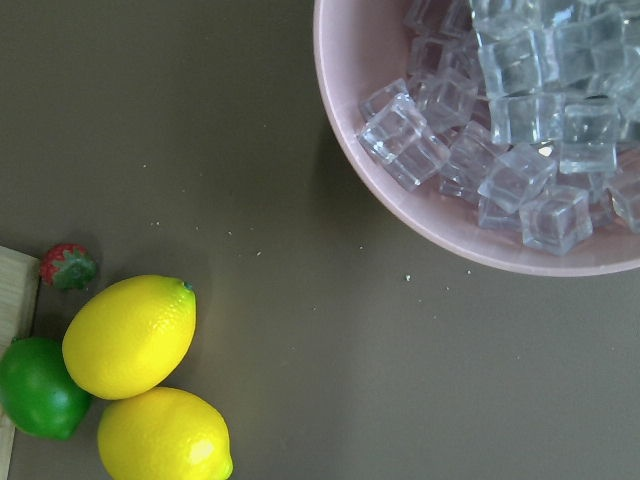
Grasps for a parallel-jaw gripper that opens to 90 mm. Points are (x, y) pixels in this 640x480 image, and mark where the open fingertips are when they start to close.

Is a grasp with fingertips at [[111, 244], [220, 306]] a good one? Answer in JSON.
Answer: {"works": false, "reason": "slips"}

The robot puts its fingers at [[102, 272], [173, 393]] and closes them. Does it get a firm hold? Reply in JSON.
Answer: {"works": true}

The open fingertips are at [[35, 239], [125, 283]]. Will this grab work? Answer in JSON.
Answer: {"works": false, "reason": "blocked"}

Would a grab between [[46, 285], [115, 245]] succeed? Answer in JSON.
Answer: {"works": true}

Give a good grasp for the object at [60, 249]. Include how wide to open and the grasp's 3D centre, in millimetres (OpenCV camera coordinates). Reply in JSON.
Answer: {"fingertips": [[70, 295], [84, 229]], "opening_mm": 50, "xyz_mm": [-170, 17, 323]}

